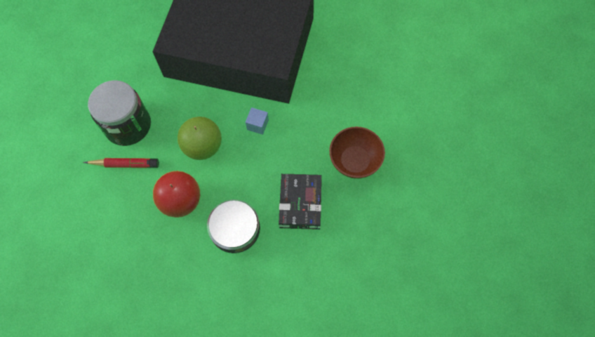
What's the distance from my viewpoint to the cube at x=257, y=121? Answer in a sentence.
Relative to the camera, the cube at x=257, y=121 sits at a depth of 38.8 inches.
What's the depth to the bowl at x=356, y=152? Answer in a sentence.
The camera sees the bowl at x=356, y=152 at a depth of 39.0 inches.
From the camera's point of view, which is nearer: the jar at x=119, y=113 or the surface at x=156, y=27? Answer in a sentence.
Out of the jar at x=119, y=113 and the surface at x=156, y=27, closest to the camera is the jar at x=119, y=113.
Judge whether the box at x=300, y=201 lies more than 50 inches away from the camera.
Nope
